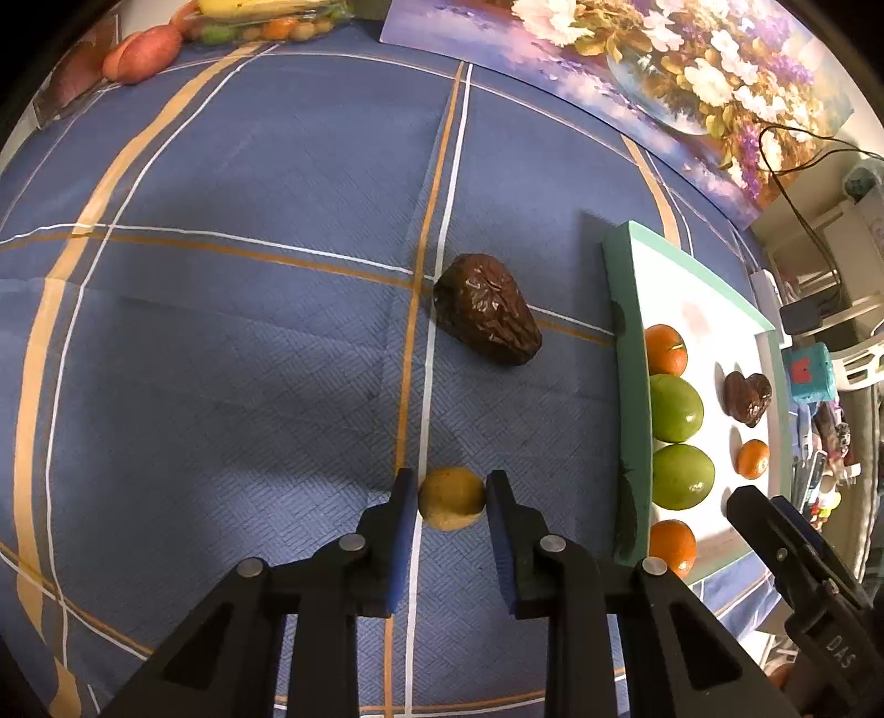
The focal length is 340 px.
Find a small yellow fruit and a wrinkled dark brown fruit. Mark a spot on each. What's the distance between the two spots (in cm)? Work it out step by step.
Small yellow fruit: pixel (452, 499), depth ~ 11.8 cm
Wrinkled dark brown fruit: pixel (489, 316), depth ~ 13.6 cm
Gap in the image plane ~ 7.1 cm
Depth gap = 13.6 - 11.8 = 1.8 cm
Total distance = sqrt(gap in the image plane**2 + depth gap**2) = sqrt(7.1**2 + 1.8**2) = 7.3 cm
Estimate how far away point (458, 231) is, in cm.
16.8
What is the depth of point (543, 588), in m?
0.063
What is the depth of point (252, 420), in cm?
12.0
